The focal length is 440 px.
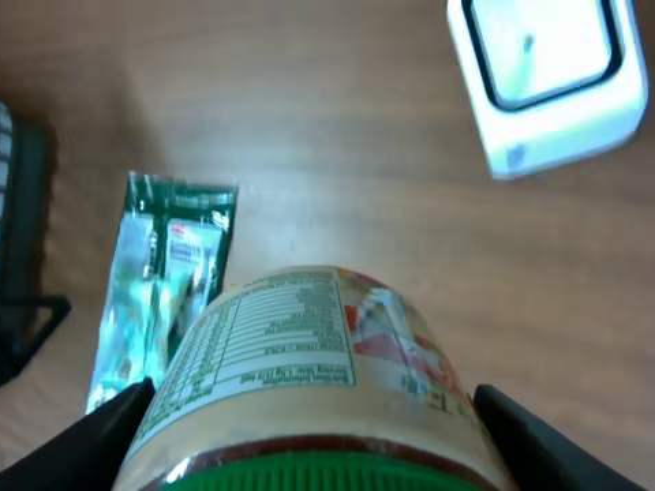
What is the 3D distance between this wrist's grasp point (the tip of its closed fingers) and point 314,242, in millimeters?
293

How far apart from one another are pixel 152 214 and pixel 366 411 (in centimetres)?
43.7

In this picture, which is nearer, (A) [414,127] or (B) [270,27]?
(A) [414,127]

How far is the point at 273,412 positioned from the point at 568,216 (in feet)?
1.013

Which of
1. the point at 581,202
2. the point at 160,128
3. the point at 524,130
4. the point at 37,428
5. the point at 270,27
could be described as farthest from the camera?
the point at 37,428

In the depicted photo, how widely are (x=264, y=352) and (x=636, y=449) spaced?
1.051 feet

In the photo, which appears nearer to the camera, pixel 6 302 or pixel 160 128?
pixel 6 302

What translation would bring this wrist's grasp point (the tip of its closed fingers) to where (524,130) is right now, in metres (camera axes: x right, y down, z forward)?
(0.124, -0.105, 0.178)

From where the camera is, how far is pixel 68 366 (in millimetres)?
493

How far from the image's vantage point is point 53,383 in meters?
0.501

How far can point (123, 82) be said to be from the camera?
0.490 meters

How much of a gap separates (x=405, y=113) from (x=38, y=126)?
468 millimetres

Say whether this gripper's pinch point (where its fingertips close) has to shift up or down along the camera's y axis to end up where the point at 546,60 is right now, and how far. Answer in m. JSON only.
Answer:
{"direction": "up", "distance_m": 0.144}

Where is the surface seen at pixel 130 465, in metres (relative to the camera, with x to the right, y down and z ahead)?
(-0.030, 0.033, 0.065)

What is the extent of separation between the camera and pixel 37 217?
20.92 inches

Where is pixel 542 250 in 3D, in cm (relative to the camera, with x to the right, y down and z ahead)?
(15.2, 0.3, 31.7)

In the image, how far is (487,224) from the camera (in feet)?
1.089

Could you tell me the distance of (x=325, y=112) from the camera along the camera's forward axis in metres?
0.390

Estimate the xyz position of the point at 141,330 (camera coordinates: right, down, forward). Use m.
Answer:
(-0.172, 0.079, 0.403)

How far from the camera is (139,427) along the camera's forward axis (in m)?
0.077

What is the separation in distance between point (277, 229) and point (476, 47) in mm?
215

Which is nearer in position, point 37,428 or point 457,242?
point 457,242

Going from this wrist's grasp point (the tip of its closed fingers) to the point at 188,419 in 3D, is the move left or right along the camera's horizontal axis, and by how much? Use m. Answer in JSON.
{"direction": "left", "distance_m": 0.018}

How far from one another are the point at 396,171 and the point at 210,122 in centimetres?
19.9

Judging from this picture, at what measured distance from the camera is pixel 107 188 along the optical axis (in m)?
0.488

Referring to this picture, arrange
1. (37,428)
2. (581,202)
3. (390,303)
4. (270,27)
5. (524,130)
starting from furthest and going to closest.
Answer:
(37,428) > (270,27) > (581,202) > (524,130) > (390,303)

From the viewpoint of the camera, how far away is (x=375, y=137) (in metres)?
0.370
